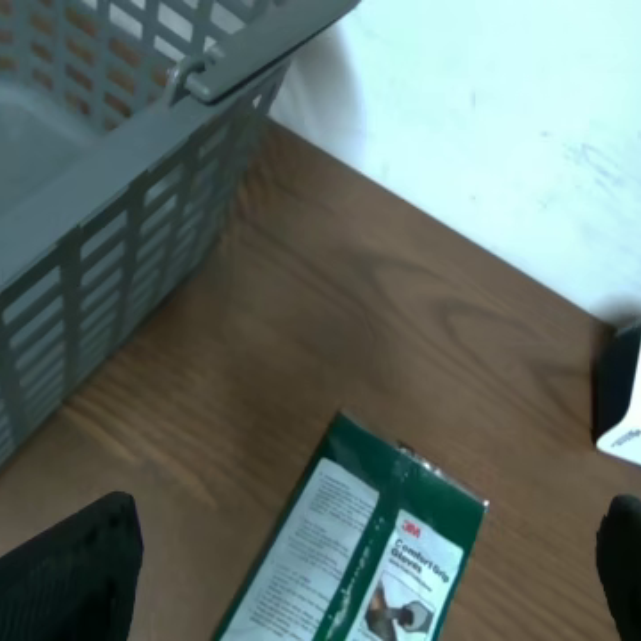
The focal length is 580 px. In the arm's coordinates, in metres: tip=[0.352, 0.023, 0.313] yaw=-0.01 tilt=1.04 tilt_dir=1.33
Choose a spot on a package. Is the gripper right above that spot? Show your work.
Package: pixel (355, 577)
Where the gripper would land: (165, 625)
Error right in the picture ≈ 0.119 m
Error up in the picture ≈ 0.033 m
Picture right, in the arm's axes = (cos(yaw), sin(yaw)) = (cos(-0.01), sin(-0.01)) = (1.000, -0.010)
Picture up, in the arm's axes = (-sin(yaw), cos(yaw)) = (0.010, 1.000)
Move = error right × picture right + error up × picture up = 0.119 × (1.000, -0.010) + 0.033 × (0.010, 1.000) = (0.119, 0.032) m
Goal = tip + move = (0.352, 0.023) + (0.119, 0.032) = (0.471, 0.055) m
Length of the move = √(0.119² + 0.032²) = 0.123 m
Lined up (within 0.02 m)? 0.123 ≥ 0.02, so no
